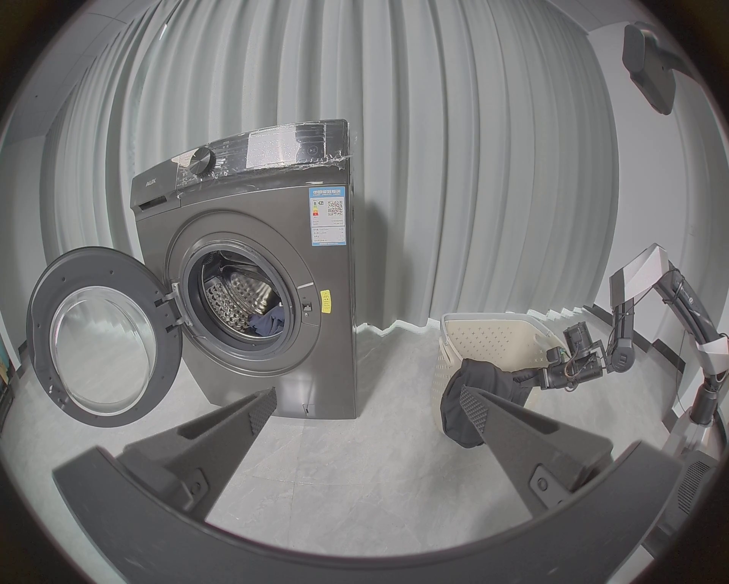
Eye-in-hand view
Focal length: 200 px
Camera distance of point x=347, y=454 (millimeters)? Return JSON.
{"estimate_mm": 508}
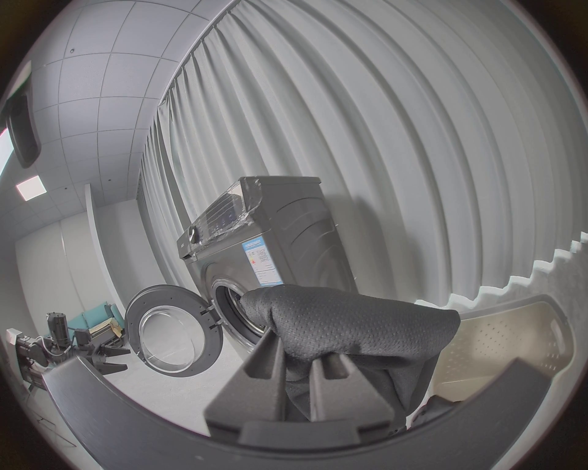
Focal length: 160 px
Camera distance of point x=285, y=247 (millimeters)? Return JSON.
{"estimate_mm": 354}
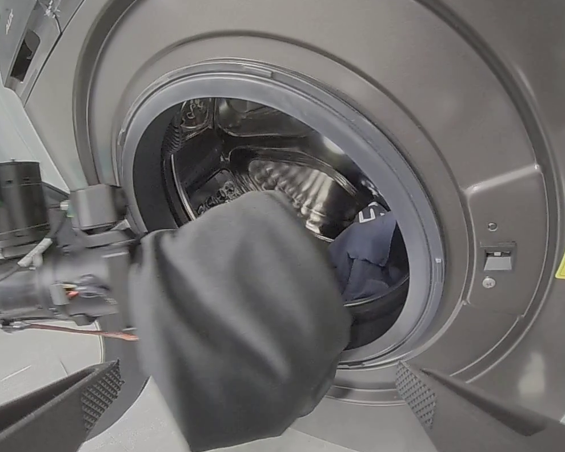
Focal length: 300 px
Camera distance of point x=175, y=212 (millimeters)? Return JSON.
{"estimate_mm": 374}
